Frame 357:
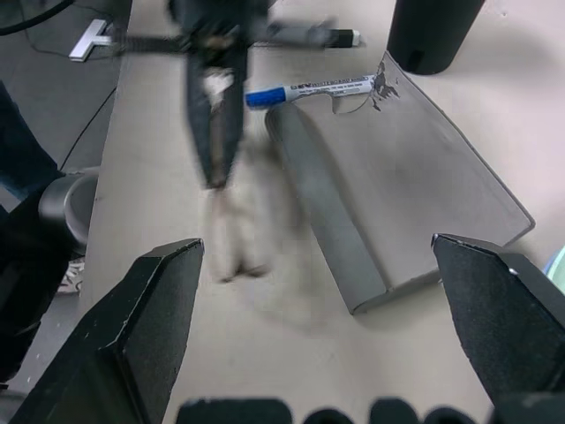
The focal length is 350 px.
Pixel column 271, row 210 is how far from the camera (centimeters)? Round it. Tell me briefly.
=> Estimated at 23 cm.
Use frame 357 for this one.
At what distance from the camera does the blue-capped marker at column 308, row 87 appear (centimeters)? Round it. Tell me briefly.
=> Roughly 29 cm from the viewpoint.
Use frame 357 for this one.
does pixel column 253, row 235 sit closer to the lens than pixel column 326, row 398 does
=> nope
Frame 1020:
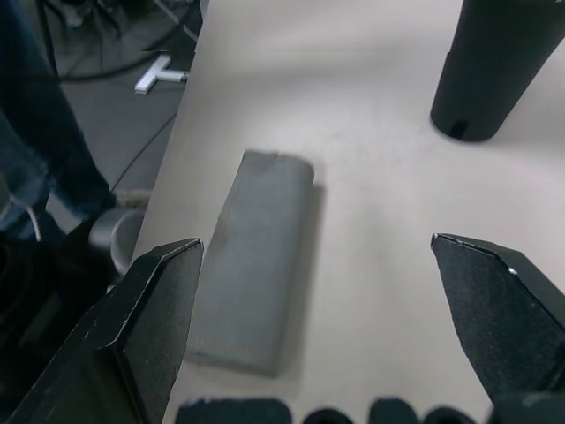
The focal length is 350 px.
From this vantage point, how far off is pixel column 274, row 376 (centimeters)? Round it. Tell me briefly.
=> That's 19 cm.
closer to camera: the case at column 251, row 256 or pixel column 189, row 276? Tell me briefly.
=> Pixel column 189, row 276 is closer to the camera.
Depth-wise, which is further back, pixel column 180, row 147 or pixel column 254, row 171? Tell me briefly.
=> Pixel column 180, row 147.
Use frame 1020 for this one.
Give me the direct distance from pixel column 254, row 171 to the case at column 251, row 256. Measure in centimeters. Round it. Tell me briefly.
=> Around 7 cm.
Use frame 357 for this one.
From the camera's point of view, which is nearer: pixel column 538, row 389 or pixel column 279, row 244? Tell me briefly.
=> That would be pixel column 538, row 389.
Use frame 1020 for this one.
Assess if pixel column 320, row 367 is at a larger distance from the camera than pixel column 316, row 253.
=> nope
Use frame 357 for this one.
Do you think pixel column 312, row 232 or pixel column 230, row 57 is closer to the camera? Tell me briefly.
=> Pixel column 230, row 57, I think.
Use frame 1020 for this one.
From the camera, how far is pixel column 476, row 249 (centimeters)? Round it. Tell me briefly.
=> The camera is 8 cm from pixel column 476, row 249.
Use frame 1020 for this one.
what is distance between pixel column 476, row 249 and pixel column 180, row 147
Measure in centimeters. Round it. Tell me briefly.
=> About 27 cm, straight-line.
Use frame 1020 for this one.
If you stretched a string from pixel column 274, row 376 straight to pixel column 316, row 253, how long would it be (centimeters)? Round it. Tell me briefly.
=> The distance is about 8 cm.
